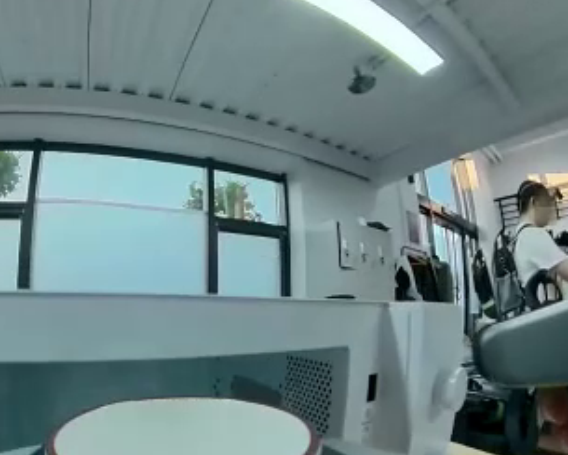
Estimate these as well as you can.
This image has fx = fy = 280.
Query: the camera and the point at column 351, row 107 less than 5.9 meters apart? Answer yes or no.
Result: yes
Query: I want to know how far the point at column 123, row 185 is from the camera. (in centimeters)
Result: roughly 234.5 centimeters
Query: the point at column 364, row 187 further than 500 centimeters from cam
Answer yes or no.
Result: no
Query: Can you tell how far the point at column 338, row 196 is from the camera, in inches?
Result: roughly 125.1 inches
